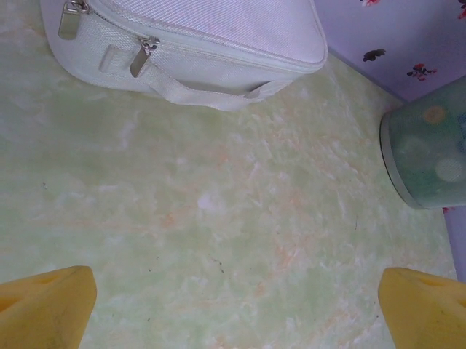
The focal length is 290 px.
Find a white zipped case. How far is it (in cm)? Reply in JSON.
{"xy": [196, 43], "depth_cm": 20.6}
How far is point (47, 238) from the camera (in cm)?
20.0
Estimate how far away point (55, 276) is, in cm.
8.0
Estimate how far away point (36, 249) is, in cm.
19.4
